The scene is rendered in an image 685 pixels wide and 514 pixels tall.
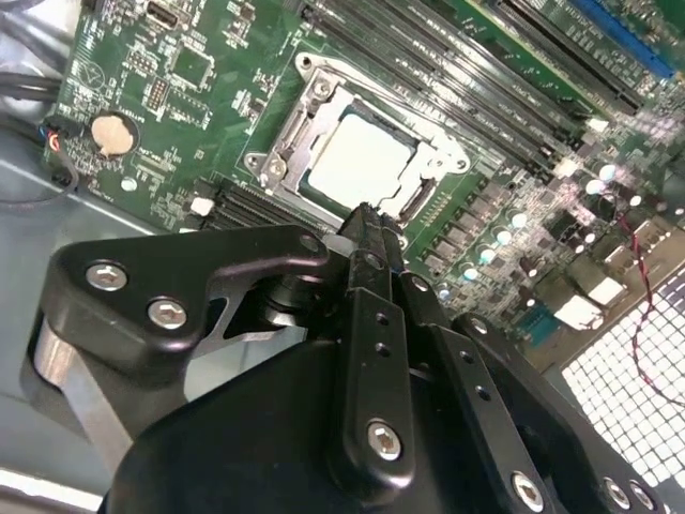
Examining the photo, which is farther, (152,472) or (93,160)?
(93,160)

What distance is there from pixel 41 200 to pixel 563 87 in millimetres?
243

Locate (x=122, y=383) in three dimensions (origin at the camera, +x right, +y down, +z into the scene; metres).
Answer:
(-0.034, 0.020, 0.066)

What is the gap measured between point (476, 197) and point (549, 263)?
6.9cm

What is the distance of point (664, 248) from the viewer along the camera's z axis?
0.738 ft

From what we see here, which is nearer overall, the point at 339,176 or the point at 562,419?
the point at 562,419

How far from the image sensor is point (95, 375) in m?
0.065

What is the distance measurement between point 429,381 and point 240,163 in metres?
0.168

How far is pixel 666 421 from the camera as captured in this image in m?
0.189

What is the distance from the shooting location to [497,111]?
0.207m

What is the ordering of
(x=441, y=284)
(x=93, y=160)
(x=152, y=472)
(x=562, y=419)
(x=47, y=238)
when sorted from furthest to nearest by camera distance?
(x=441, y=284) > (x=93, y=160) > (x=47, y=238) > (x=562, y=419) > (x=152, y=472)

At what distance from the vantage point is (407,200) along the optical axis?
0.747ft

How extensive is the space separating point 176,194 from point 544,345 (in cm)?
23.9

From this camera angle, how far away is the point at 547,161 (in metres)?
0.213

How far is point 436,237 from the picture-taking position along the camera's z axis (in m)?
0.245

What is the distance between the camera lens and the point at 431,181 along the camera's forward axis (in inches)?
8.83

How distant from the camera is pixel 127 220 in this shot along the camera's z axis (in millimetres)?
235

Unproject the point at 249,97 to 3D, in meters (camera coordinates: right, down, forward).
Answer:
(-0.044, -0.077, 0.207)

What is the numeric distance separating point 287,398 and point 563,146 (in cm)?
19.7

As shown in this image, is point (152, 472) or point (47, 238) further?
point (47, 238)

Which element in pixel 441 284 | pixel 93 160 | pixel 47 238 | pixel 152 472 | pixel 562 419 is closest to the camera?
pixel 152 472

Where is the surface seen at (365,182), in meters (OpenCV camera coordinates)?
(0.013, -0.037, 0.220)

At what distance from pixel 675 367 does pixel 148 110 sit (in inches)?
11.05
